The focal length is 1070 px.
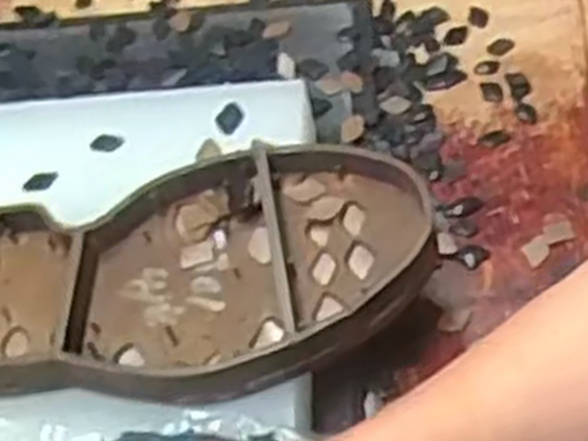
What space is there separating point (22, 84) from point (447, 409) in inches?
15.75

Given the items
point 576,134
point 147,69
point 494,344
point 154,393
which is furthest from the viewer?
point 147,69

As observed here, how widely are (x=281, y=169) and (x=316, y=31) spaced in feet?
0.592

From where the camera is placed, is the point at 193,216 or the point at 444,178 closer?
the point at 193,216

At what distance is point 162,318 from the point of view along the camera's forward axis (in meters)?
0.489

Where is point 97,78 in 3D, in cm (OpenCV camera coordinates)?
(-11.6, -8.5, 67.3)

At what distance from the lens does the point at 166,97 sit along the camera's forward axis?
0.595 metres

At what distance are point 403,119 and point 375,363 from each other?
0.529ft

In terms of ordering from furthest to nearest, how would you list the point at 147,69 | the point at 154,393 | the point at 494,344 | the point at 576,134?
1. the point at 147,69
2. the point at 576,134
3. the point at 154,393
4. the point at 494,344

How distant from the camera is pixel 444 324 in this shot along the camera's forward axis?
0.534 metres

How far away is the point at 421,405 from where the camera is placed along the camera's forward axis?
1.263 ft

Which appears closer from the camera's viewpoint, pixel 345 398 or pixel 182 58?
pixel 345 398

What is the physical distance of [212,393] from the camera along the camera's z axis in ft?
1.525

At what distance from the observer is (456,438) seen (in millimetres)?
375

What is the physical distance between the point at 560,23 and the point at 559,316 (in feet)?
1.049

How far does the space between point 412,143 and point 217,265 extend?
0.520 ft

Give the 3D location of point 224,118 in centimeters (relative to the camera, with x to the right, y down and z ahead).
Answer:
(-3.5, -5.3, 57.3)

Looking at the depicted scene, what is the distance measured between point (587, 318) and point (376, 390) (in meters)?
0.165

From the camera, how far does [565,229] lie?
1.807 feet

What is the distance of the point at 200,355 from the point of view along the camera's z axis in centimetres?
47.6

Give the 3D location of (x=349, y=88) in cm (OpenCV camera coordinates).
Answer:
(3.3, -7.7, 62.9)

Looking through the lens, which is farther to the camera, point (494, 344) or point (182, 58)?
point (182, 58)

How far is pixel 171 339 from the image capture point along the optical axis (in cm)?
47.5
